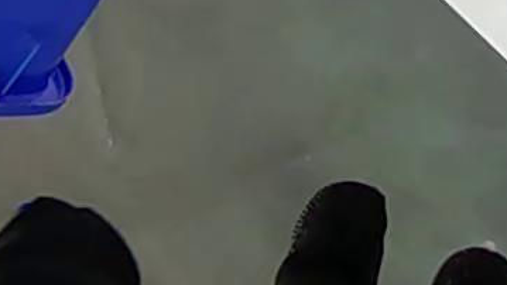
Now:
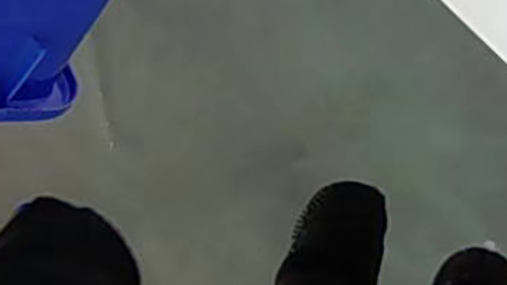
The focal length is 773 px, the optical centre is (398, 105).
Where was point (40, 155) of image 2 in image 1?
[37, 152]
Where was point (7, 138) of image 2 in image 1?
[5, 136]
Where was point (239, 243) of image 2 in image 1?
[238, 240]
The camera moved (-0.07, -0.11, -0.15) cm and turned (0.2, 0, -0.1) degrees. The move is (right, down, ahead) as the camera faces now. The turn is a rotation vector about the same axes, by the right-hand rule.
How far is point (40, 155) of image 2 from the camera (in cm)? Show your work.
In image 1: (37, 152)
Lens distortion: small
Corrected for the turn = (37, 152) rotated by (-0.2, 0, 0.1) degrees = (37, 154)
Parallax in x = 37 − 40 = -3 px, too small to triangulate
Depth by eye ≈ 68.7 cm
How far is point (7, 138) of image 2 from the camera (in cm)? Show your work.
In image 1: (5, 136)
Lens distortion: small
Corrected for the turn = (5, 136) rotated by (-0.2, 0, 0.1) degrees = (5, 138)
Parallax in x = 5 − 7 = -2 px, too small to triangulate
Depth by eye ≈ 69.3 cm
